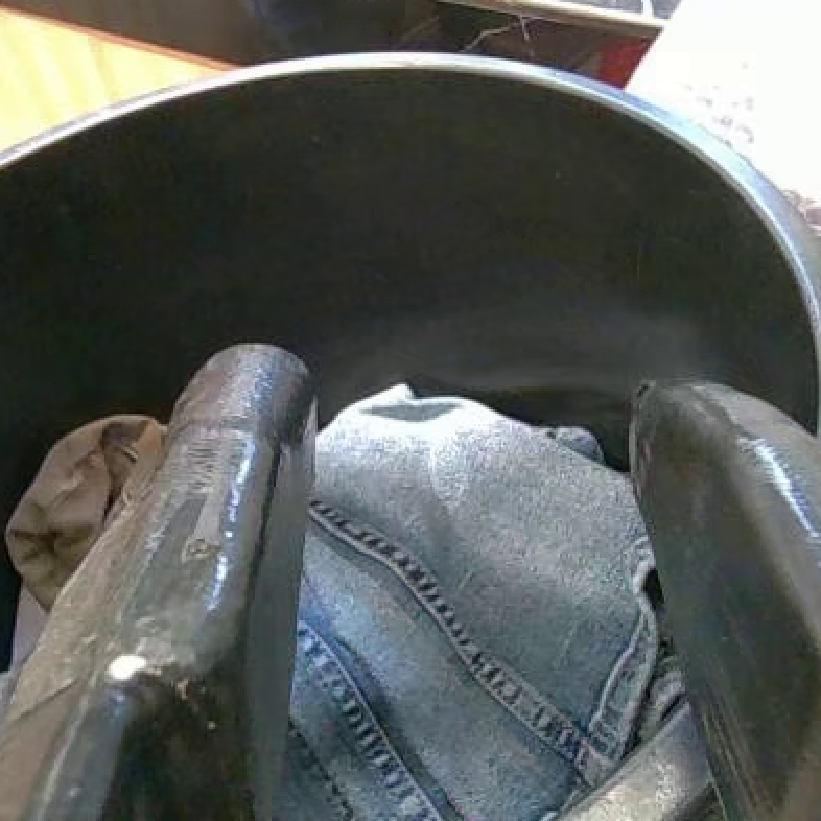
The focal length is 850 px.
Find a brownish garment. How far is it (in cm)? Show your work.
Position in the image: (99, 466)
Edge pixels: (17, 570), (139, 416)
Apparent size = sqrt((139 - 17)^2 + (570 - 416)^2) = 196 px
True size ≈ 7.5 cm
Distance from the camera = focal length * true size / apparent size = 850 * 7.5 / 196 = 32.5 cm
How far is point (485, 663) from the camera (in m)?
0.321
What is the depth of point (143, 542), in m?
0.063
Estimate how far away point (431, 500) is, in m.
0.357
